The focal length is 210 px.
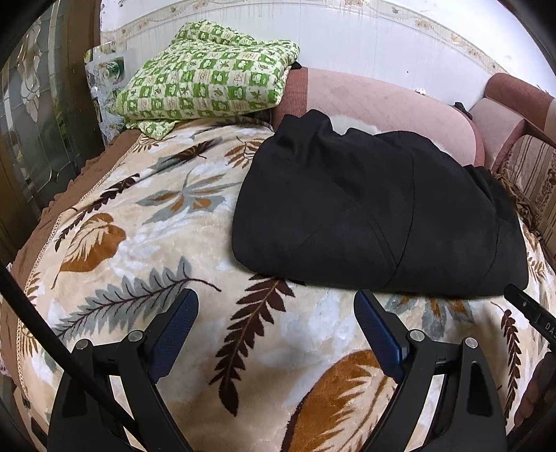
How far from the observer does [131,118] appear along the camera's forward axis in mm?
470

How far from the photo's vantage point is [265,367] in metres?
0.15

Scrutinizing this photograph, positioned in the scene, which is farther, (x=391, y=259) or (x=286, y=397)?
(x=391, y=259)

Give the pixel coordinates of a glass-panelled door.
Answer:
(31, 114)

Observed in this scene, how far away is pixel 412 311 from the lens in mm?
191

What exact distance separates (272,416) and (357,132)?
32.3 centimetres

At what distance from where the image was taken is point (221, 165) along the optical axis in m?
0.39

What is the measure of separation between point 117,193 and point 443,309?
0.56 m

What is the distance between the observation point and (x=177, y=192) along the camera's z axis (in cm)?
32.1

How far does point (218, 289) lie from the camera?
0.20 m

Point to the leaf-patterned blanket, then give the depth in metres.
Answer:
(146, 243), 0.230 metres

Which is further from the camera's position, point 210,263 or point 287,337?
point 210,263

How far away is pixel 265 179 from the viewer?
9.21 inches

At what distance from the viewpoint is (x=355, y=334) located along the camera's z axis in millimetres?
177

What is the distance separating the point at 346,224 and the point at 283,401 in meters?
0.16

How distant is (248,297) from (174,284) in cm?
7.6

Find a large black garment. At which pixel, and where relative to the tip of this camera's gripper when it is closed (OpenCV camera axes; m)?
(375,215), offset (0.091, -0.050, 0.052)

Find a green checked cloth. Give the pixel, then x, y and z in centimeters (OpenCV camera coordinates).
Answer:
[208, 76], at (-16.3, -37.0, 39.1)

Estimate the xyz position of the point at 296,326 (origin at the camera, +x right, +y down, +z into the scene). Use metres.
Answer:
(0.018, 0.087, 0.183)

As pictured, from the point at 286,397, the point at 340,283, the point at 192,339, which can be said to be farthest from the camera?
the point at 340,283

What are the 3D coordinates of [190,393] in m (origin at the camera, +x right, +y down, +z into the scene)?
(-0.069, 0.129, 0.124)
